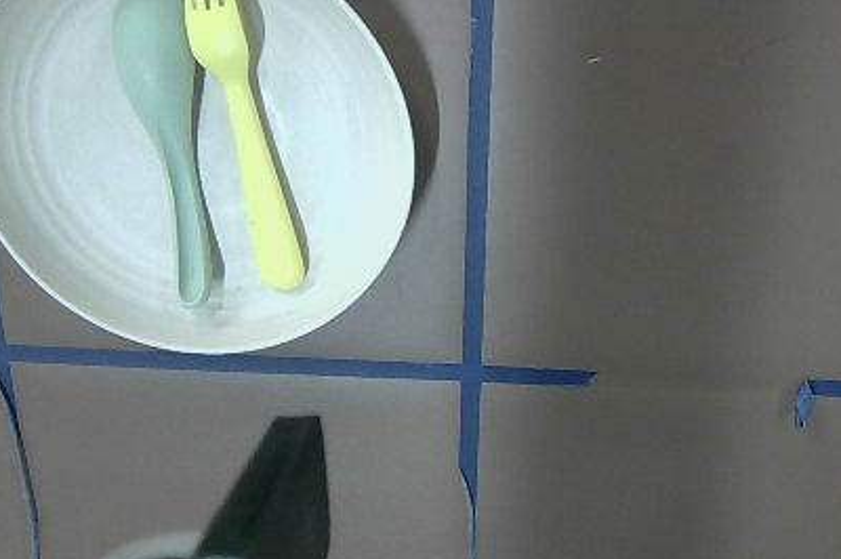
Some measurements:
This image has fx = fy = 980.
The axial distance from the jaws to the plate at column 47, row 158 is 0.287 metres.
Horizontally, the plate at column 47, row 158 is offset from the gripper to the left.
